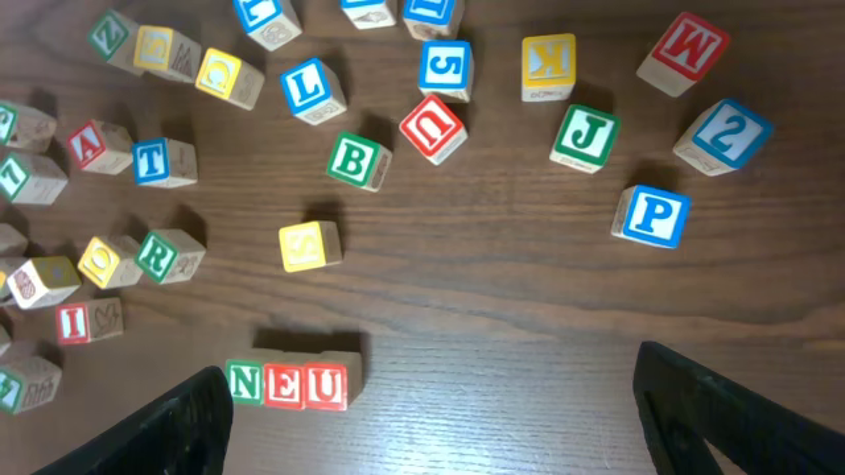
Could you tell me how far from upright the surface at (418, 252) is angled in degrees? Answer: 90
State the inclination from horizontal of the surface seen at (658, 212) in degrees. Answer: 1
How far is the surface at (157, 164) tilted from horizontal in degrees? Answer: 2
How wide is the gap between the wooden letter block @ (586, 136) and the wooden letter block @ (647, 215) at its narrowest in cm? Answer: 2
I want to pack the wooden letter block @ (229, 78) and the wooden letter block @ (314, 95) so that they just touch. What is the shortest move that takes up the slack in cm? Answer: 3
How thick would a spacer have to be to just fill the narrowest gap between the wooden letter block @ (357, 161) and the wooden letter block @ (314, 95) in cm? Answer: 2
